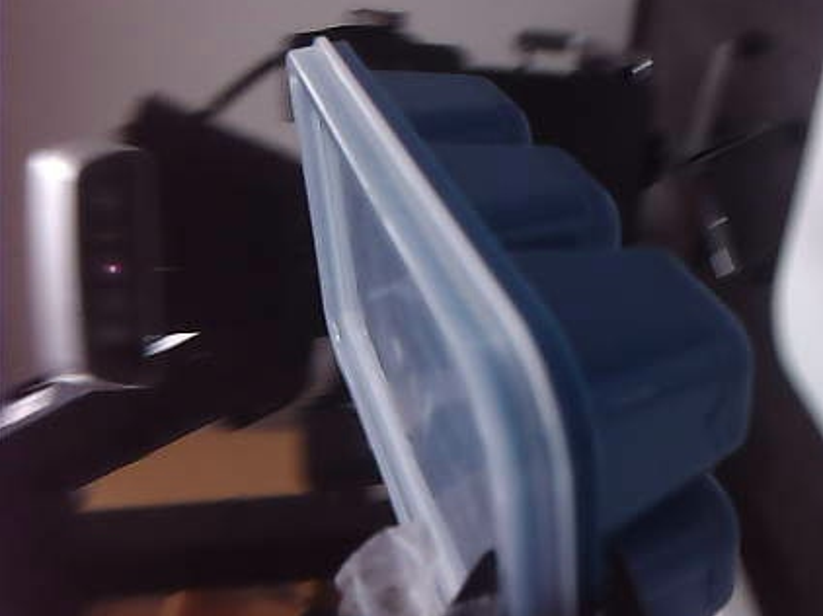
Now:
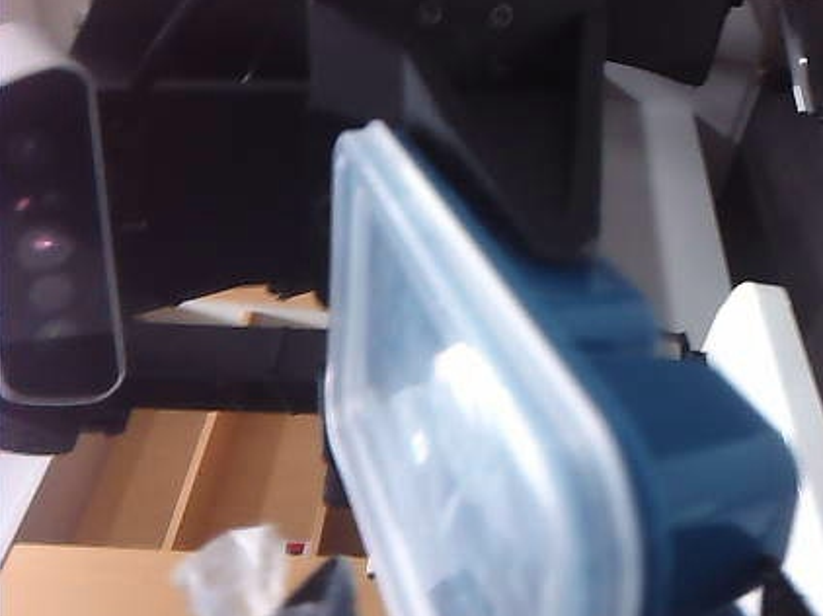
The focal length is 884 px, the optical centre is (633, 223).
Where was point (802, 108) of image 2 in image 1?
[727, 270]
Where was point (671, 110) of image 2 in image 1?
hidden
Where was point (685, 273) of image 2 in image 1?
hidden
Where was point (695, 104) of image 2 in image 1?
hidden
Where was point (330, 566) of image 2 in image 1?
on the gripper
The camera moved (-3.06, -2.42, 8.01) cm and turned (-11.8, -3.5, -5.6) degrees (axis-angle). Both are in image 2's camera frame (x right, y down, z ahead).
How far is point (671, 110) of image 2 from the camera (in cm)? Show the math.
Same point in image 1: hidden, so can't triangulate
Estimated depth: about 277.6 cm
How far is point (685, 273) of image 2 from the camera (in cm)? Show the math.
Same point in image 1: hidden, so can't triangulate
Estimated depth: about 231.5 cm
